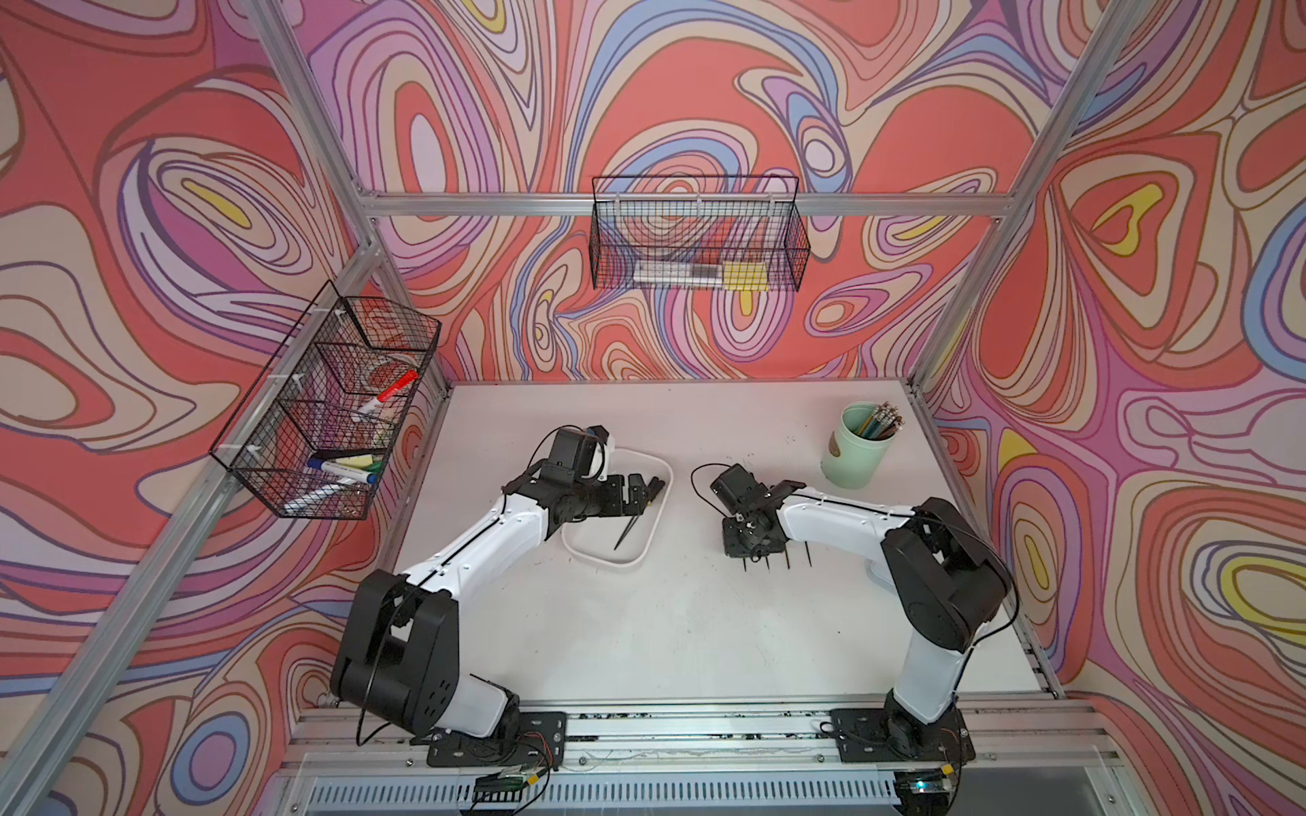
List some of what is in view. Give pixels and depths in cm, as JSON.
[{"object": "clear tube in basket", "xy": [700, 274], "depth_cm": 83.4}, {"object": "coloured pencils bundle", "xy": [883, 421], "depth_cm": 91.6}, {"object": "yellow box in basket", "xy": [734, 270], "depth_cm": 92.6}]
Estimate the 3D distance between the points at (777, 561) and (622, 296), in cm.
63.9
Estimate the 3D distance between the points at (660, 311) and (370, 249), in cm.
58.2
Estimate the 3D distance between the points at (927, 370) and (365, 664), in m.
1.255
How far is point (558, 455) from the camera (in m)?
0.688
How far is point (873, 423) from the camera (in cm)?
93.8
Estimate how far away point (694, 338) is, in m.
1.179
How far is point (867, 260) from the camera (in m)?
1.035
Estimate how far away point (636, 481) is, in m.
0.795
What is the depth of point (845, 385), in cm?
126.0
